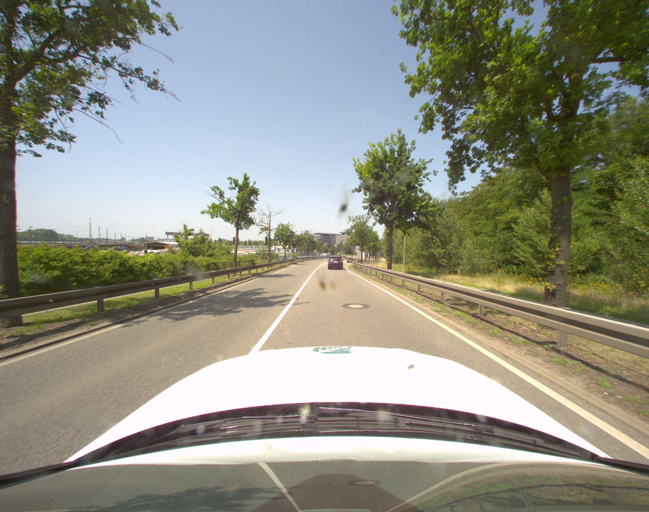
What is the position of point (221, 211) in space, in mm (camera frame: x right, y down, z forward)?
(-7284, -2857, 16489)

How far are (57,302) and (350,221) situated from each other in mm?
25142

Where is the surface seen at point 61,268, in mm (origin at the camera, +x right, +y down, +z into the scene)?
(-9384, 488, 8525)

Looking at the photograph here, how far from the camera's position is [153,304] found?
710 cm

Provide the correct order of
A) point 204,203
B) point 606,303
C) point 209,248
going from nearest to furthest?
1. point 606,303
2. point 204,203
3. point 209,248

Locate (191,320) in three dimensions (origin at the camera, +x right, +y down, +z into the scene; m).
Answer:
(-3.30, 1.56, 5.82)

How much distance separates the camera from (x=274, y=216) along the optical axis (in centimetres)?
2844

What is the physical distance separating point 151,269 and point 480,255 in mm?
21891

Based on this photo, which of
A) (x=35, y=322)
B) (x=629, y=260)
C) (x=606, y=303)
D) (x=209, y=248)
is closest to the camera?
(x=35, y=322)

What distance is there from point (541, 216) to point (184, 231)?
87.5 ft

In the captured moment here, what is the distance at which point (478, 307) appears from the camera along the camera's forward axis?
6682 millimetres

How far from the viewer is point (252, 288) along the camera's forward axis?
11.6 m

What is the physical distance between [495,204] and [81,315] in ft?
85.1

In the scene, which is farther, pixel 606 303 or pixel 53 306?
pixel 606 303

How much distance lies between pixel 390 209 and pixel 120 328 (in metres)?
14.2

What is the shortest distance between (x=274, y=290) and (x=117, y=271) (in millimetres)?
7518

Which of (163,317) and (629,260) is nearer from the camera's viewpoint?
(163,317)

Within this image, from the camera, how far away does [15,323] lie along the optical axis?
4824 mm

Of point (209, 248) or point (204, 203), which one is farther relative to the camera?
point (209, 248)

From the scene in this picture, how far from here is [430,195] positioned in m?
14.3

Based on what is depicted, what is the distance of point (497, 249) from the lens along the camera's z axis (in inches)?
775

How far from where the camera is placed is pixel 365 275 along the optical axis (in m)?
18.0

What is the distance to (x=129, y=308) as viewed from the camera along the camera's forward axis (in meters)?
6.50
